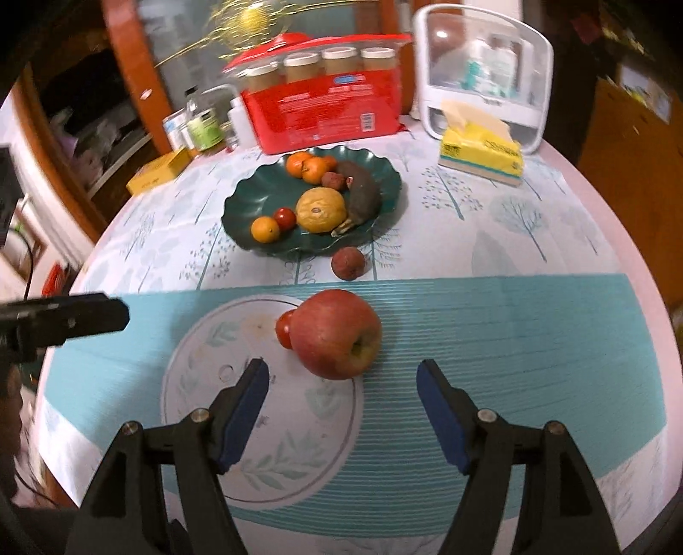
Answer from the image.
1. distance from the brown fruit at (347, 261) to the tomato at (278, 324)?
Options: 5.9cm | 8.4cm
8.4cm
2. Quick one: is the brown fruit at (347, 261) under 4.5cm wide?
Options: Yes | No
Yes
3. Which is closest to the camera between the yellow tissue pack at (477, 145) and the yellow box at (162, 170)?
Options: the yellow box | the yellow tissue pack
the yellow tissue pack
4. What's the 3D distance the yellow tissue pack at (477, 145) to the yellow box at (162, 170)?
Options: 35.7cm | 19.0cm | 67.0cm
67.0cm
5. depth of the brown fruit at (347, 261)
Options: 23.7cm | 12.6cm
23.7cm
